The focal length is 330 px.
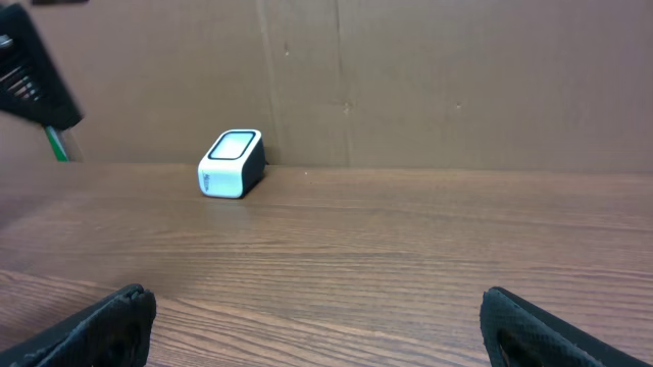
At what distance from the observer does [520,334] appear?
0.078 meters

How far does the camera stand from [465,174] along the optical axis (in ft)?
1.913

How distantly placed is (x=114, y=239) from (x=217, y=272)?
0.212 meters

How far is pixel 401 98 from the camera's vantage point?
0.581m

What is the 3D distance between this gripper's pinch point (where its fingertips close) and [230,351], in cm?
25.5

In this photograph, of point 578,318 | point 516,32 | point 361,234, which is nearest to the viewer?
point 578,318

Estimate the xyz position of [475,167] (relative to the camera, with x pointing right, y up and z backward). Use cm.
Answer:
(27.6, 2.6, -59.6)

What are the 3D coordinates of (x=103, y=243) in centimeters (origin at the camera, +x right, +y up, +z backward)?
(-33.1, -9.2, -49.4)

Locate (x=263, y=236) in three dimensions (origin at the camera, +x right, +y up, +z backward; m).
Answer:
(-0.085, -0.076, -0.469)

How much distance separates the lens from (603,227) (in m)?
0.410

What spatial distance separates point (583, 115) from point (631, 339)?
0.368 meters

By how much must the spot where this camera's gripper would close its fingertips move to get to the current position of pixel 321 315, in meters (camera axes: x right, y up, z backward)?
(-0.001, -0.099, -0.236)

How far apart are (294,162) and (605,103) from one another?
536mm

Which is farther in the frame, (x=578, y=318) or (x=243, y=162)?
(x=243, y=162)

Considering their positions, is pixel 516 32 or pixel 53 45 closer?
pixel 516 32

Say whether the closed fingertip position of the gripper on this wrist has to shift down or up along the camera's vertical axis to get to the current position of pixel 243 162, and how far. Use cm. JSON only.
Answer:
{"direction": "up", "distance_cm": 6.8}

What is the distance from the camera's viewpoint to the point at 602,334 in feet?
0.921

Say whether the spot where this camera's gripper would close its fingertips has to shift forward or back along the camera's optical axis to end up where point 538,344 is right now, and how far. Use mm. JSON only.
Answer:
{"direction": "back", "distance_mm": 22}

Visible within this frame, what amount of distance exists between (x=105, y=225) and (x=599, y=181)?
0.796 metres

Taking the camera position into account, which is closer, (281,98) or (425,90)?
(425,90)

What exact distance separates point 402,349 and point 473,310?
0.276 ft

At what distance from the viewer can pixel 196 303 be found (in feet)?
1.188

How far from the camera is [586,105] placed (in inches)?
19.93

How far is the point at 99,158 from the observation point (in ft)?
2.969

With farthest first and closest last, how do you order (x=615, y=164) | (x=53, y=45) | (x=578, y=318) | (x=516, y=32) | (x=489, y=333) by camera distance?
(x=53, y=45), (x=615, y=164), (x=516, y=32), (x=578, y=318), (x=489, y=333)

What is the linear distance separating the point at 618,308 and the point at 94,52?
39.39 inches

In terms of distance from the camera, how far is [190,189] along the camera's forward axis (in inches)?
25.37
